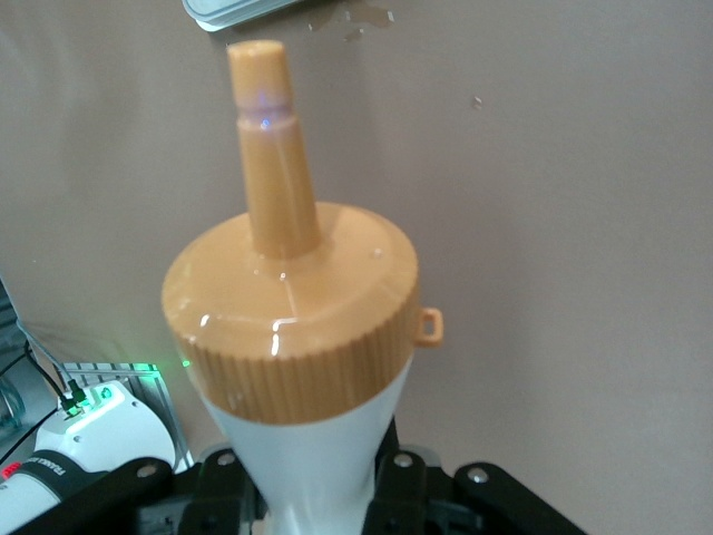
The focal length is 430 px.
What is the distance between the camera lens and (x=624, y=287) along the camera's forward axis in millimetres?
338

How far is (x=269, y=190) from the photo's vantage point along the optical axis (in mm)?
75

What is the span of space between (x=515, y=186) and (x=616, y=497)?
30.1 cm

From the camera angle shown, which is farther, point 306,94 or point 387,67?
point 306,94

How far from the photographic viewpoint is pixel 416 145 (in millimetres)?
367

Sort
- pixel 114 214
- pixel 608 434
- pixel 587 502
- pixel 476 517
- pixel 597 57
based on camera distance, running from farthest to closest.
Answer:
pixel 114 214 → pixel 587 502 → pixel 608 434 → pixel 597 57 → pixel 476 517

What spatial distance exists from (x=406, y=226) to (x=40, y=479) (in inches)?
19.82

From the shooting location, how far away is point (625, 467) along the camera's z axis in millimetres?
381

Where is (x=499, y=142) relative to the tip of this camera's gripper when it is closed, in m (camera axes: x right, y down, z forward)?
(0.122, -0.161, 0.177)

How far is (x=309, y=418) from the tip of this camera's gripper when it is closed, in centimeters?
9.4

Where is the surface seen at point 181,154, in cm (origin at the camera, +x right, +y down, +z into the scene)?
(-19.2, -12.4, 46.2)

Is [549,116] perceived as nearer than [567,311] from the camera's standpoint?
Yes

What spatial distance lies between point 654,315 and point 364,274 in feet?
1.14

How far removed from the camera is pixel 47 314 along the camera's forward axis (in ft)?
2.11

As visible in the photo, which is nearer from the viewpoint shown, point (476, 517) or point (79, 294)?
point (476, 517)

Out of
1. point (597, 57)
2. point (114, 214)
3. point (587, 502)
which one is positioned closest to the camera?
point (597, 57)

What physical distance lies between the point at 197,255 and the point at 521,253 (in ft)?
1.06

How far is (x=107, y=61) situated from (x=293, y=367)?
20.86 inches

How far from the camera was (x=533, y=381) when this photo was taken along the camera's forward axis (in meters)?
0.39

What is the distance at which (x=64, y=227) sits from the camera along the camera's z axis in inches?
22.44

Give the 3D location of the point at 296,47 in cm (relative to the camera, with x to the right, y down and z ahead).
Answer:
(-5.5, -19.6, 38.0)

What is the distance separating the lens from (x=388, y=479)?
0.11m

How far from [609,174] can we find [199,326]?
33.7 centimetres

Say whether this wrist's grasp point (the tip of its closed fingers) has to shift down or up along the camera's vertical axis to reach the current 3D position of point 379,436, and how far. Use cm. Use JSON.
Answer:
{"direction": "up", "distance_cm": 2.2}

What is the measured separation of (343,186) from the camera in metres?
0.40

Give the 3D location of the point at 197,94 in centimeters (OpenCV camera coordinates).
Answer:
(-16.3, -17.6, 43.2)

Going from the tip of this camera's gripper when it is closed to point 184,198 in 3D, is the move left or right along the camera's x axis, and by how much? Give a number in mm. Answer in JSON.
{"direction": "left", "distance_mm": 184}
